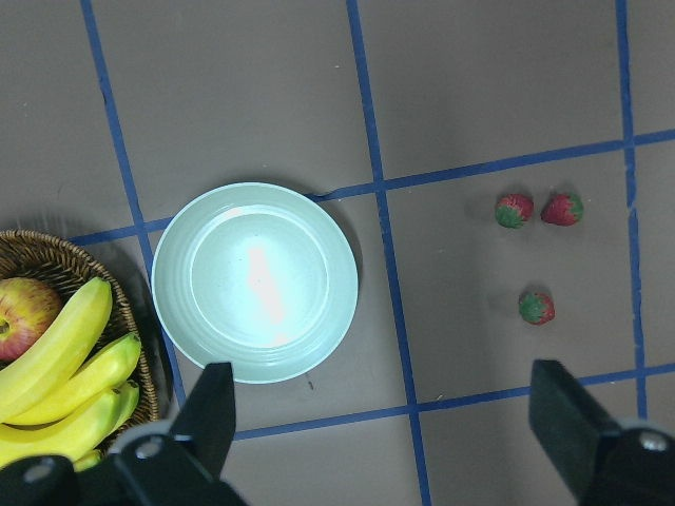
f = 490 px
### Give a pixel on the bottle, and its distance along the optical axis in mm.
not in the image

